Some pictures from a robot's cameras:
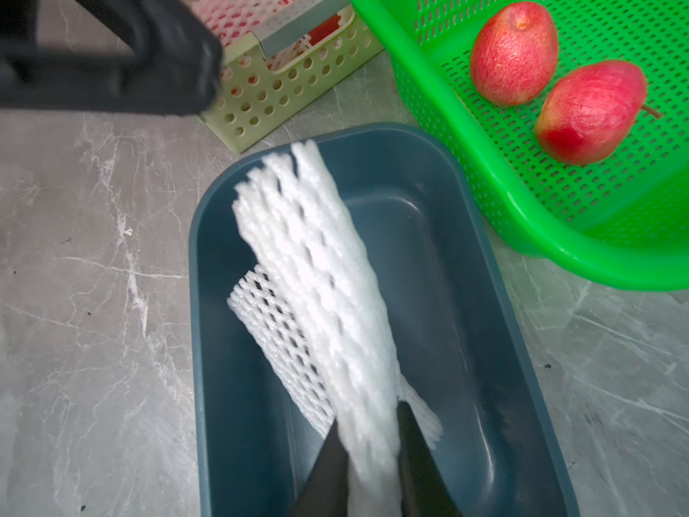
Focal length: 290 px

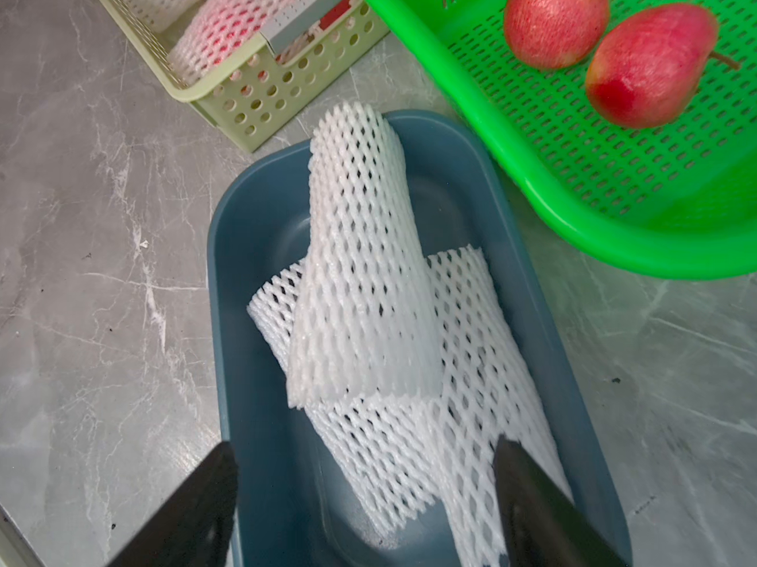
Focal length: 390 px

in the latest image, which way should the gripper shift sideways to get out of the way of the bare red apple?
left
